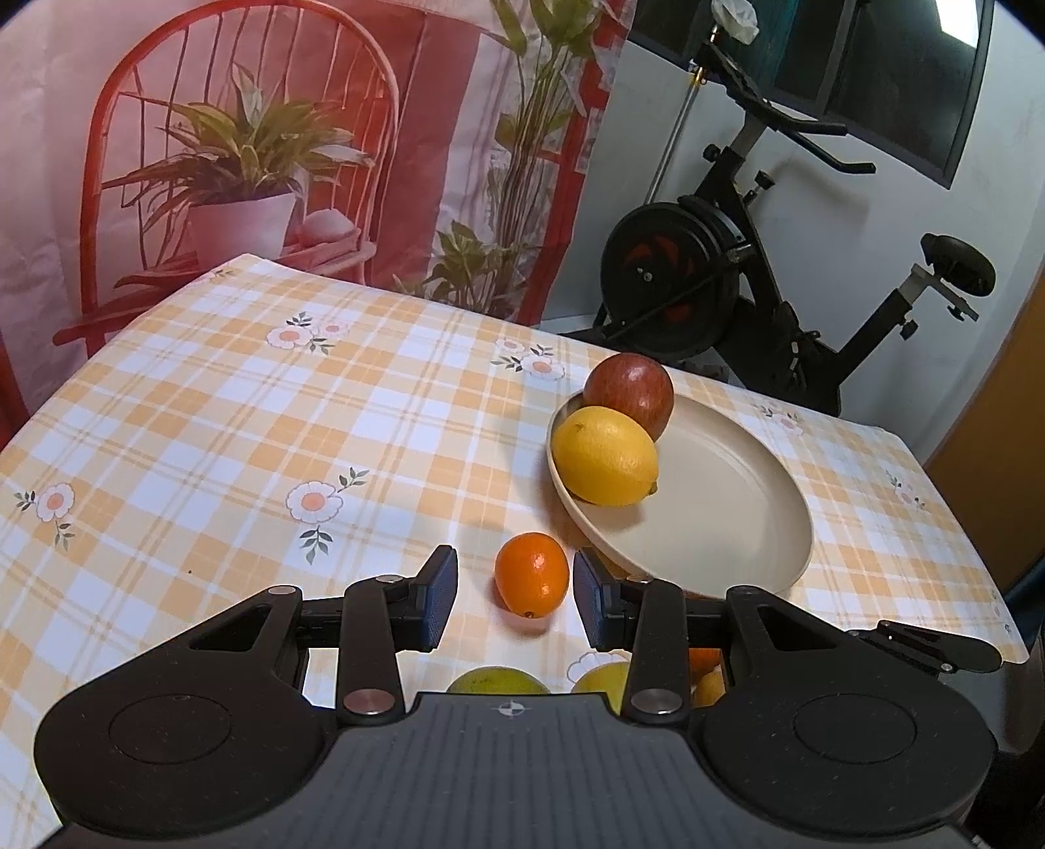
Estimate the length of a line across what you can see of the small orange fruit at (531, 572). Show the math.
Actual span ~ 4.1 cm
Edge pixels: (526, 619), (537, 532)
Span in the image = sqrt((537 - 526)**2 + (619 - 532)**2) = 88 px
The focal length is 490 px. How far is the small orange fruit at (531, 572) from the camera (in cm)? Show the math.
Distance = focal length * actual span / span in the image = 490 * 4.1 / 88 = 22.8 cm
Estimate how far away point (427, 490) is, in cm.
27.5
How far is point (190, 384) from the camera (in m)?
0.29
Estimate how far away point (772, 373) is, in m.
1.14
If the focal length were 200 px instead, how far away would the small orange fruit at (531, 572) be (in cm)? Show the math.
Distance = focal length * actual span / span in the image = 200 * 4.1 / 88 = 9.3 cm
